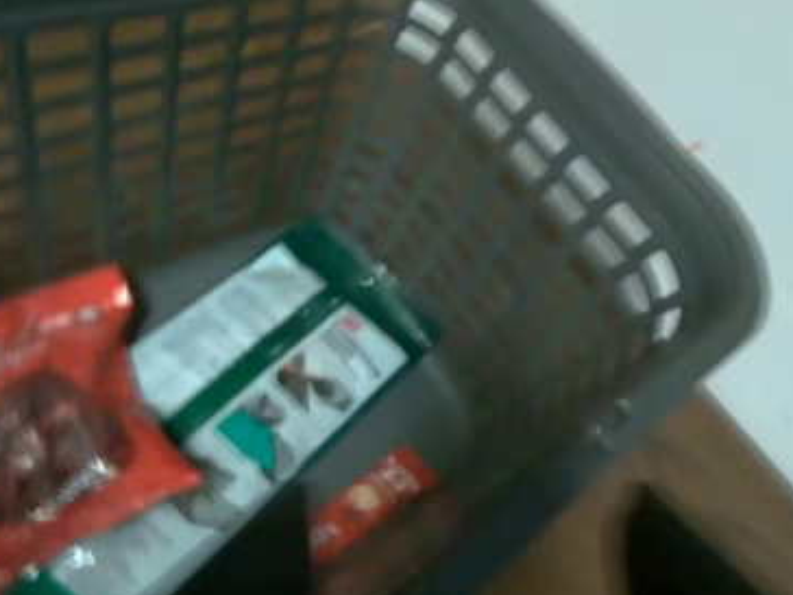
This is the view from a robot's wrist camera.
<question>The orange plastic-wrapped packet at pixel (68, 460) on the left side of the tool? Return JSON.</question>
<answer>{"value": true}</answer>
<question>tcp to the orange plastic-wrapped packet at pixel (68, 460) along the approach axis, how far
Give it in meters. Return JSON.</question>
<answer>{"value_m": 0.213}</answer>
